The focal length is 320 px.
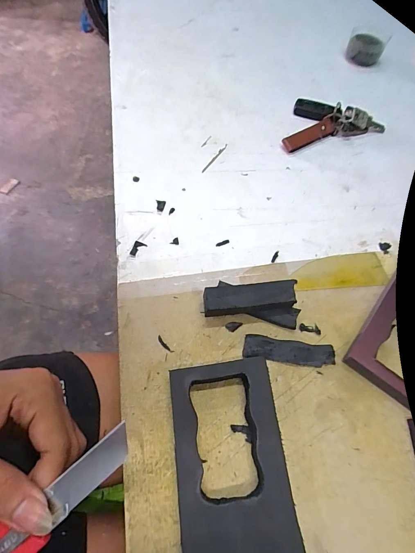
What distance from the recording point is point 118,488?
1.327 ft

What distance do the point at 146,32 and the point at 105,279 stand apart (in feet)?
2.457

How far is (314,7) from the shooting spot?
0.608m

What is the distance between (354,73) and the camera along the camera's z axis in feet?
1.682

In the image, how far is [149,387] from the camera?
10.64 inches

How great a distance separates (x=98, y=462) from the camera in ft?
0.588

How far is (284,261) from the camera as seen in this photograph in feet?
1.123

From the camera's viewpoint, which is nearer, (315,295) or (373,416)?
(373,416)

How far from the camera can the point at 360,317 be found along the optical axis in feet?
1.009

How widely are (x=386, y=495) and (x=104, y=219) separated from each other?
117.6cm

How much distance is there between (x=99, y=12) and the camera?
2.026 m

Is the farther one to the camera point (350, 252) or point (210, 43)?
point (210, 43)

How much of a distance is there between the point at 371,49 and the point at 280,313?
1.592ft

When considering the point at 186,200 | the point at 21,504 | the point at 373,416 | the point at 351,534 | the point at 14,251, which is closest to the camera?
the point at 21,504

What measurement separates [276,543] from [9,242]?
4.236 ft

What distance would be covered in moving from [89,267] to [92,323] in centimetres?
20.2

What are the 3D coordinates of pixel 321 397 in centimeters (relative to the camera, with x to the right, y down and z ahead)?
(9.8, 10.4, 27.2)

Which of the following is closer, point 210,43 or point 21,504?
point 21,504

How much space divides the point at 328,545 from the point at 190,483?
0.108m

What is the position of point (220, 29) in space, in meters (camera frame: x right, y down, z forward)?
(0.023, -0.433, 0.554)

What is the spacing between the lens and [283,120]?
0.442 m

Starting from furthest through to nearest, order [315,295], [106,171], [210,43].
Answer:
[106,171] > [210,43] > [315,295]

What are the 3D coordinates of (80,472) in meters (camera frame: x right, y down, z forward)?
(-0.071, 0.110, 0.177)
